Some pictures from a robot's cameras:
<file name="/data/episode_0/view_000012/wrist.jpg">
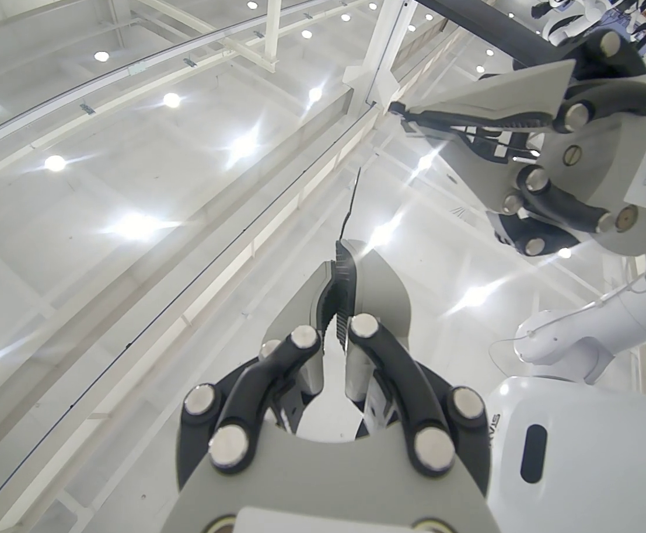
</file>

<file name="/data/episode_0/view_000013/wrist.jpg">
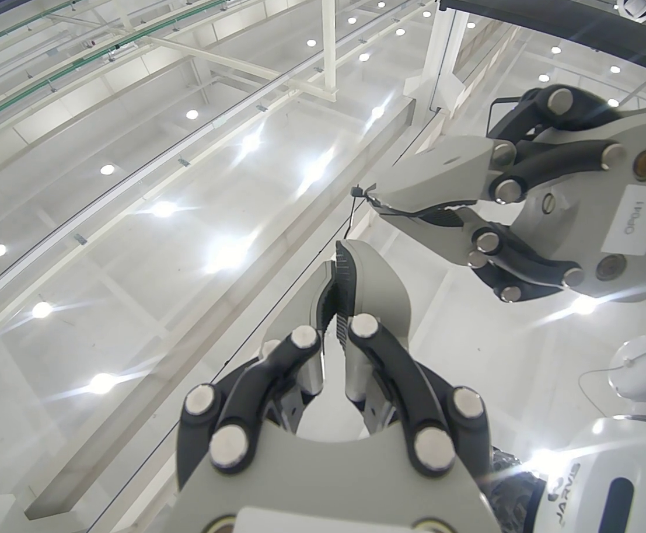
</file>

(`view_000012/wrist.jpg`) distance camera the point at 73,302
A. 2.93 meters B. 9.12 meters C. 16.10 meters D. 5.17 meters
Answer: A.
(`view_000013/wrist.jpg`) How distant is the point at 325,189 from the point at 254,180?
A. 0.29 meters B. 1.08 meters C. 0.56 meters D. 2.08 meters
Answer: B.
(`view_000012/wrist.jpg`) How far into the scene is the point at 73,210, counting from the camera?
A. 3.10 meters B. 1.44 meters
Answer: A.
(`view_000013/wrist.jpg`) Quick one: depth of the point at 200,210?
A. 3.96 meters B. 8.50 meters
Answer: A.
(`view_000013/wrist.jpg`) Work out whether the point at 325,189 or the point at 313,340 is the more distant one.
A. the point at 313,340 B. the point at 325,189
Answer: B.
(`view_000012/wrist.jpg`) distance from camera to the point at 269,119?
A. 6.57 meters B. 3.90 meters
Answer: B.
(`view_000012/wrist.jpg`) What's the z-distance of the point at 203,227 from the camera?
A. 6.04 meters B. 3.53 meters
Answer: B.
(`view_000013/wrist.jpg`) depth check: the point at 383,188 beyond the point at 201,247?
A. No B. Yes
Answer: A.
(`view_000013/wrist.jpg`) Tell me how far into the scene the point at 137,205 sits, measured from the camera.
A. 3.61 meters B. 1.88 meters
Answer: A.
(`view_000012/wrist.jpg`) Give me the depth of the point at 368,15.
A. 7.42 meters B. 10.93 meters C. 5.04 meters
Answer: C.
